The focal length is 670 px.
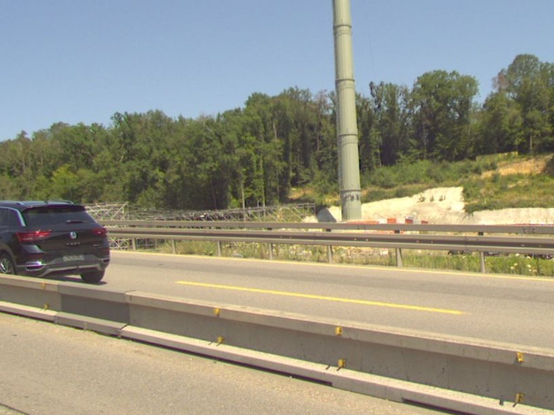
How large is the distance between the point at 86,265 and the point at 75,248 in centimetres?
33

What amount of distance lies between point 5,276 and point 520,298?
27.2 feet

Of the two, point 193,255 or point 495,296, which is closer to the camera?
point 495,296

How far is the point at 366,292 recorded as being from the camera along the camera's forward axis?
34.2 feet

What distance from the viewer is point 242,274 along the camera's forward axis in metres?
13.4

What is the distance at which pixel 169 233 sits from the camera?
19731mm

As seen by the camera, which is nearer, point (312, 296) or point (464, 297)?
point (464, 297)

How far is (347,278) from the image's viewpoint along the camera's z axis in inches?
487

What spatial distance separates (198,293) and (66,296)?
9.51 ft

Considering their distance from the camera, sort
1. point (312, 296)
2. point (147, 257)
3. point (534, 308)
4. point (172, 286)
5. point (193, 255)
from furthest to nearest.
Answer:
point (193, 255) > point (172, 286) > point (147, 257) > point (312, 296) > point (534, 308)

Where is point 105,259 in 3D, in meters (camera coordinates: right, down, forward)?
(-2.68, 0.80, 10.76)

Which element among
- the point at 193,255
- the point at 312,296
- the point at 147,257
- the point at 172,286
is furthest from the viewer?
the point at 193,255

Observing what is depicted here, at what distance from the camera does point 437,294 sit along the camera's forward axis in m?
9.99

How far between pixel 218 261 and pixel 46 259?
6427 millimetres

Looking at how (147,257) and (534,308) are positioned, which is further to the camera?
(147,257)

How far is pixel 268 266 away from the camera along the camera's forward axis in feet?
49.5

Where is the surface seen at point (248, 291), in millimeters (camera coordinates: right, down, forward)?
(-448, 1314, 10909)

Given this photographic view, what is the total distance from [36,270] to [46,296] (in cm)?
224

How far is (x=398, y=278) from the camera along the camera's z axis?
39.6 feet

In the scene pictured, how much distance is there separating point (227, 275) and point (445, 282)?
4.43m

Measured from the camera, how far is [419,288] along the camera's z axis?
10900 millimetres

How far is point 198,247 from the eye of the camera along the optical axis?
2035 centimetres

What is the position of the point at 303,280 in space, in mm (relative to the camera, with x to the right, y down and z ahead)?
(494, 1285, 12162)
